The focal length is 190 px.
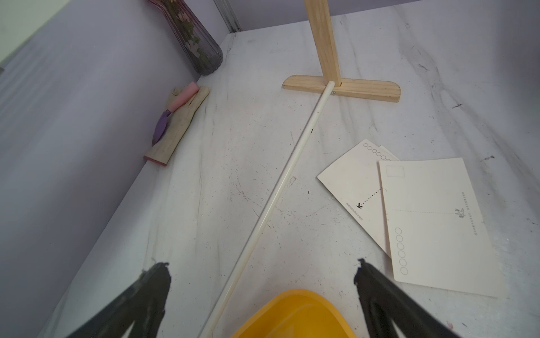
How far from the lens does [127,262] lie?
40.1 centimetres

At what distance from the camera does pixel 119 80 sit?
47.0 centimetres

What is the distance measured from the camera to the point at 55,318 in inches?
16.41

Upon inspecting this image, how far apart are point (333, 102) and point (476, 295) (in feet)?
1.002

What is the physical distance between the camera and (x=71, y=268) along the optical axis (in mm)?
468

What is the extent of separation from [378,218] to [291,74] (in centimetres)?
34.3

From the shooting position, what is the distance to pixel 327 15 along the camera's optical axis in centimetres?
26.1

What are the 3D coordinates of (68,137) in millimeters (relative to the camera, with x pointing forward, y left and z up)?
(415, 432, 59)

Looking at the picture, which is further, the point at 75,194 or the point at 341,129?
the point at 75,194

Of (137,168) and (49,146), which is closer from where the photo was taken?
(49,146)

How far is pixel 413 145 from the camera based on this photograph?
27.6 centimetres

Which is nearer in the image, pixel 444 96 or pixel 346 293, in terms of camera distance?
pixel 346 293

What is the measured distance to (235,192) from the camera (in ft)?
1.204

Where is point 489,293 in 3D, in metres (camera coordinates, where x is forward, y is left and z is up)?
(0.190, -0.224, -0.120)

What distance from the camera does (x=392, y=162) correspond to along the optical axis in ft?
0.894

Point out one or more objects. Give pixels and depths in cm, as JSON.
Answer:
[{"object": "desk", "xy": [233, 175], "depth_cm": 38.7}, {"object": "yellow tray", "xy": [292, 313], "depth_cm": 23.7}]

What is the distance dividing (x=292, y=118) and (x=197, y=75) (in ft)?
1.392

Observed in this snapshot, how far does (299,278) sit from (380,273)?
0.671ft
